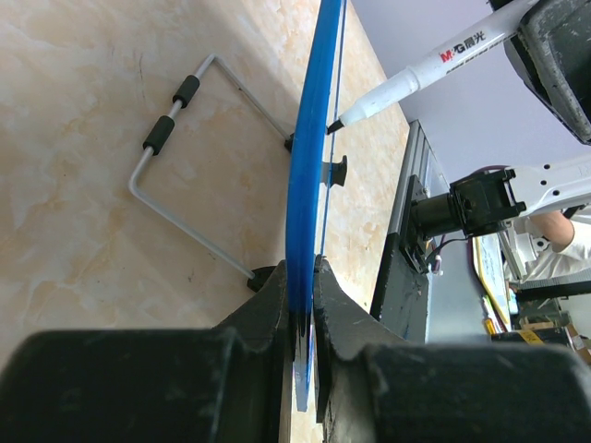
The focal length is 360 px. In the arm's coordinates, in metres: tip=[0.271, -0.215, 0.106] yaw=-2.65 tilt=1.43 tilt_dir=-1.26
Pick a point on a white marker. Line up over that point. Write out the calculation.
White marker: pixel (495, 28)
Spot straight below the gripper: (173, 304)
Offset right in the picture ≈ -0.007 m (measured in the arm's xy plane; from this camera angle, the point appears right of the landing spot)
Offset up in the picture ≈ 0.063 m
Picture right, in the arm's axes = (cos(yaw), sin(yaw)) = (cos(-2.65), sin(-2.65)) = (-0.882, -0.472)
Picture up, in the arm's axes = (-sin(yaw), cos(yaw)) = (0.472, -0.882)
Move = offset right * picture right + offset up * picture up = -0.007 * (-0.882, -0.472) + 0.063 * (0.472, -0.882) = (0.036, -0.052) m
Target = tip + move = (0.271, -0.215) + (0.036, -0.052) = (0.307, -0.267) m
Distance to move = sqrt(0.036^2 + (-0.052)^2) = 0.063 m
Already lined up (within 0.02 m)? 0.063 >= 0.02, so no
